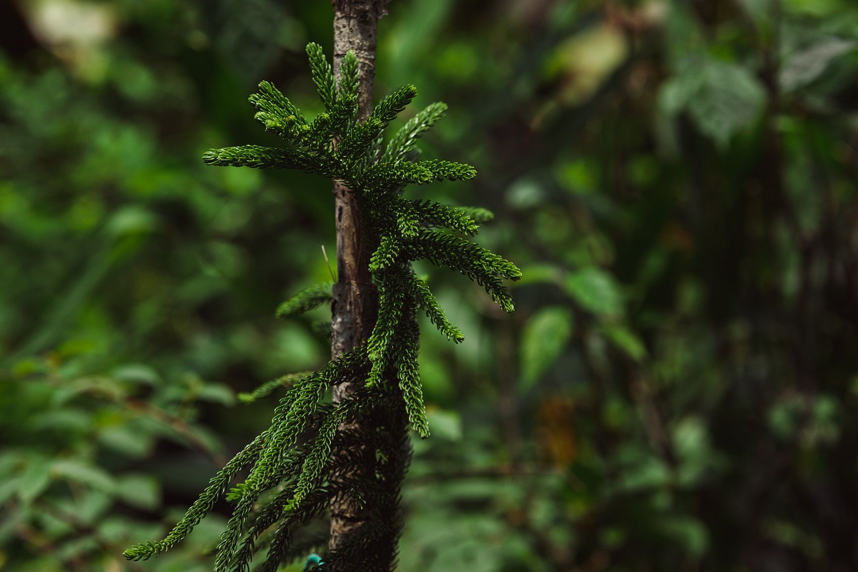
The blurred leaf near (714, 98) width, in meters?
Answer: For the blurred leaf near (714, 98), the width is 0.10 meters.
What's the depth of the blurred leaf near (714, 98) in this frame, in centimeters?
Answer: The blurred leaf near (714, 98) lies at roughly 140 centimeters from the camera.
